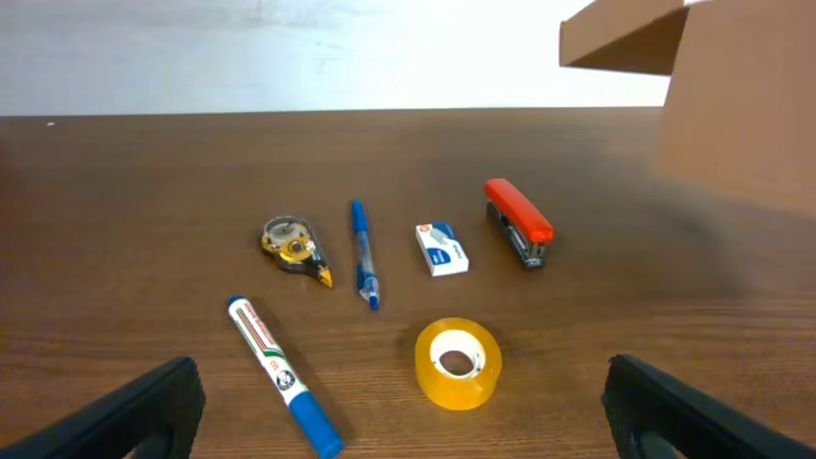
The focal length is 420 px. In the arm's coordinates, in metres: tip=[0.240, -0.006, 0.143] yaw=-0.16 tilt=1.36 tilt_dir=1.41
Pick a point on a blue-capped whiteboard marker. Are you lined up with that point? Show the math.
Blue-capped whiteboard marker: at (304, 408)
Going straight down, the gripper lands: below the picture
Gap right in the picture ≈ -0.059 m
Gap up in the picture ≈ 0.069 m
Picture right, in the arm's axes = (cos(yaw), sin(yaw)) = (cos(-0.16), sin(-0.16)) = (0.987, -0.159)
Picture up, in the arm's axes = (-sin(yaw), cos(yaw)) = (0.159, 0.987)
Move = gap right * picture right + gap up * picture up = -0.059 * (0.987, -0.159) + 0.069 * (0.159, 0.987) = (-0.047, 0.077) m
New position = tip + move = (0.240, -0.006) + (-0.047, 0.077) = (0.193, 0.071) m
Length of the move = sqrt((-0.047)^2 + 0.077^2) = 0.090 m
Lined up (within 0.02 m)? 0.090 >= 0.02, so no
